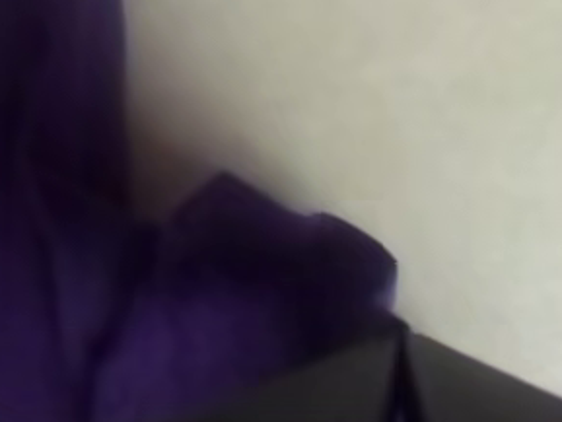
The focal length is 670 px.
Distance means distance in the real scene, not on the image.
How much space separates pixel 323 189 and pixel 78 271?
0.063 m

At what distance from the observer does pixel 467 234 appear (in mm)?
150

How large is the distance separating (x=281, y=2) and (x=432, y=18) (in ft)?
0.140

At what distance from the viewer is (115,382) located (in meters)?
0.155

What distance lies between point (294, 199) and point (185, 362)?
0.158 ft

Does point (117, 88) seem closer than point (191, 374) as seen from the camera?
No

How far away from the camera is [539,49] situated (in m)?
0.150

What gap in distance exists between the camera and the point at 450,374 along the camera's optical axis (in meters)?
0.082

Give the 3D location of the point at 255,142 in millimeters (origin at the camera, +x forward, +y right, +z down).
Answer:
(173, -7, -17)

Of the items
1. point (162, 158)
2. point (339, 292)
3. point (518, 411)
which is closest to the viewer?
point (518, 411)

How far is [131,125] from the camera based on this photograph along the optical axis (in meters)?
0.189

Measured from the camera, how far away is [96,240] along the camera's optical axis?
158mm

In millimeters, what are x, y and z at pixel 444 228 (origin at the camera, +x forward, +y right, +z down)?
(152, 38, 4)

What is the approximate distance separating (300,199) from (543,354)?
0.069 metres

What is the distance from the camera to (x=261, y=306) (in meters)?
0.147

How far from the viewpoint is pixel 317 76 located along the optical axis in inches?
6.68

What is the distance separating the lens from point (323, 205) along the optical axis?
0.164 metres

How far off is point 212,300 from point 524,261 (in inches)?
2.78

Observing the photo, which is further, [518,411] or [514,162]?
[514,162]

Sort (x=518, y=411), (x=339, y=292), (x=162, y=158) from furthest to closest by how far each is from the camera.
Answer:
(x=162, y=158) > (x=339, y=292) > (x=518, y=411)

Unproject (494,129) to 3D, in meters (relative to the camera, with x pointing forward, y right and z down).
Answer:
(0.151, 0.050, -0.019)

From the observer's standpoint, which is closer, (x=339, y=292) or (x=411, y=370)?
(x=411, y=370)

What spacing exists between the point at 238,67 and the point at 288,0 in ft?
0.074
